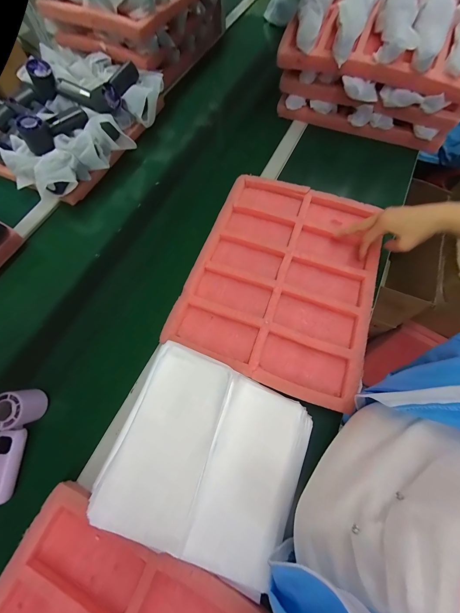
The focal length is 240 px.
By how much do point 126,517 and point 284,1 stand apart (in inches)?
56.36

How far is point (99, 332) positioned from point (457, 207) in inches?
34.05

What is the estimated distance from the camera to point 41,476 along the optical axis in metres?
0.474

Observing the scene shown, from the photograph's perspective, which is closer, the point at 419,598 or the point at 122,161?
the point at 419,598

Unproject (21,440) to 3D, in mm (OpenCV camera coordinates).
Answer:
(-328, 211, 375)

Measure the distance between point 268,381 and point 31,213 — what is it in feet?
2.069

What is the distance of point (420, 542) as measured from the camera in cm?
17.4

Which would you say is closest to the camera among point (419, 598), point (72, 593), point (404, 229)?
point (419, 598)

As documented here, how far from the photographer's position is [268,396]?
15.34 inches

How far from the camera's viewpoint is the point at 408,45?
1.568 feet

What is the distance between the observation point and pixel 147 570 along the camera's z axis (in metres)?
0.308

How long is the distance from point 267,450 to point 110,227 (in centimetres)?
68.0

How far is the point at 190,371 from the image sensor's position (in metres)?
0.384

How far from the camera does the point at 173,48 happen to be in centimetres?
69.2

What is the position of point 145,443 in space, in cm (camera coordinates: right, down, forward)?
(-12.2, 19.9, 35.0)

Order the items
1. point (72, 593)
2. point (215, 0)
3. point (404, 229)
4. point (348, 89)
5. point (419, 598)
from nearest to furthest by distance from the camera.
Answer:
point (419, 598) < point (72, 593) < point (404, 229) < point (348, 89) < point (215, 0)

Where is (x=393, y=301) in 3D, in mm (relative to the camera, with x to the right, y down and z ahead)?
(527, -13, 798)

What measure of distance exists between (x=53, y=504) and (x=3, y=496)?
92 mm

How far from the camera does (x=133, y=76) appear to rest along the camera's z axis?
0.636 m

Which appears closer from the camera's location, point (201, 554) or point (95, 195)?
point (201, 554)

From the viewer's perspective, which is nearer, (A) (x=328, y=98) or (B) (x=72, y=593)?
(B) (x=72, y=593)

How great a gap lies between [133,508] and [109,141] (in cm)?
72.9

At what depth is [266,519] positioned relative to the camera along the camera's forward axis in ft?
1.084
